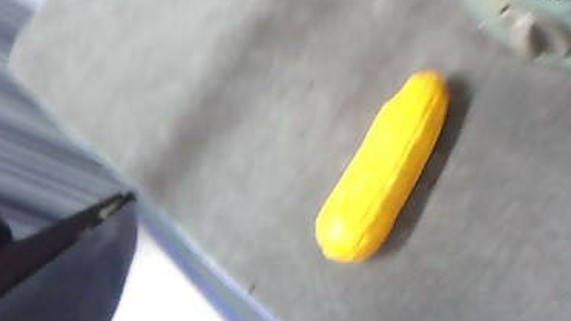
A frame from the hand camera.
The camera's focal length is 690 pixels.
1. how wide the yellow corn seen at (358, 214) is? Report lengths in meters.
About 0.041 m
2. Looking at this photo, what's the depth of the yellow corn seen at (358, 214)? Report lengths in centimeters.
About 41.9 cm
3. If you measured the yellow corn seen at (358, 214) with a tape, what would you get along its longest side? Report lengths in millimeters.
About 134 mm
